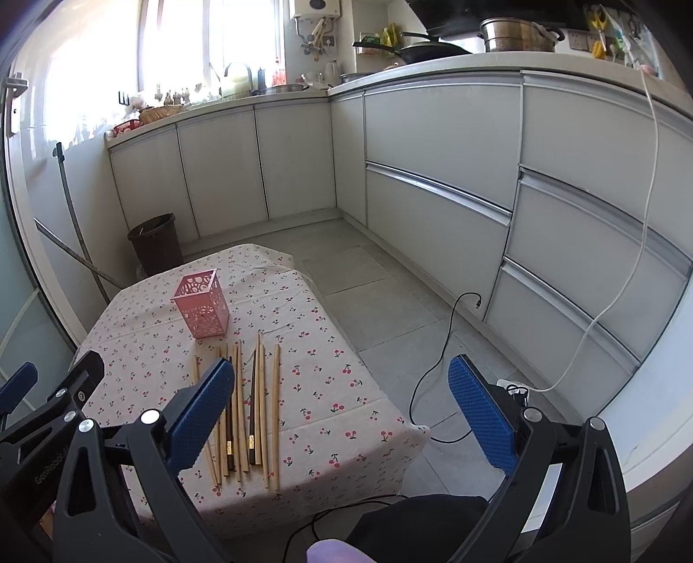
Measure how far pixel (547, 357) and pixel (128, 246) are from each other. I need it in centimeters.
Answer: They're about 171.3 cm apart.
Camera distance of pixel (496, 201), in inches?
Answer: Close to 20.8 in.
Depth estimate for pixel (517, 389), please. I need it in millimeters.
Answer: It's roughly 527 mm from the lens.
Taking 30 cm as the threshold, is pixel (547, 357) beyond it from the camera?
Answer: yes
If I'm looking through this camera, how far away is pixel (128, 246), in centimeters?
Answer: Roughly 103.9 cm.
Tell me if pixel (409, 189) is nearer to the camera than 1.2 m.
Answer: yes
